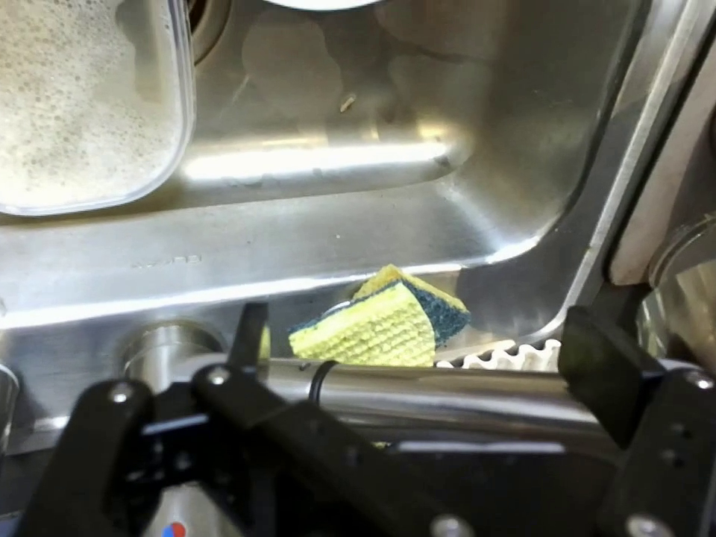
Camera distance of the spot at [156, 52]? Measure in cm.
29 centimetres

Tell me the distance between the spot at [30, 245] and the spot at [435, 502]. Measure in cm.
32 centimetres

Which is further into the scene, the spot at [473, 138] or the spot at [435, 502]?
The spot at [473, 138]

